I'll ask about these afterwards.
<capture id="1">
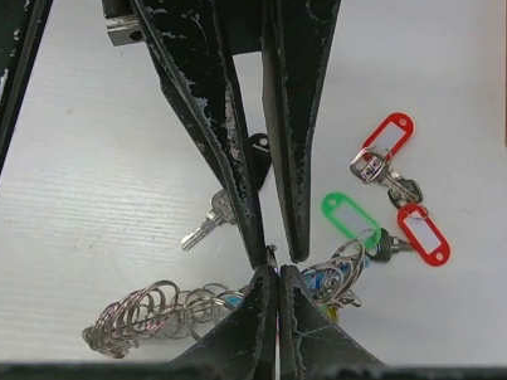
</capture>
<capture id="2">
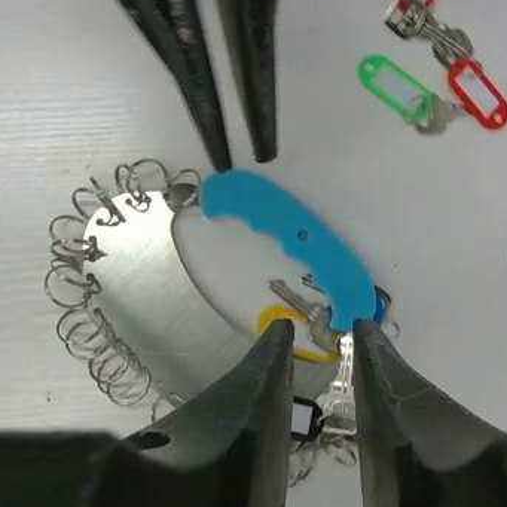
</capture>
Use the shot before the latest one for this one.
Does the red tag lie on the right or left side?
Right
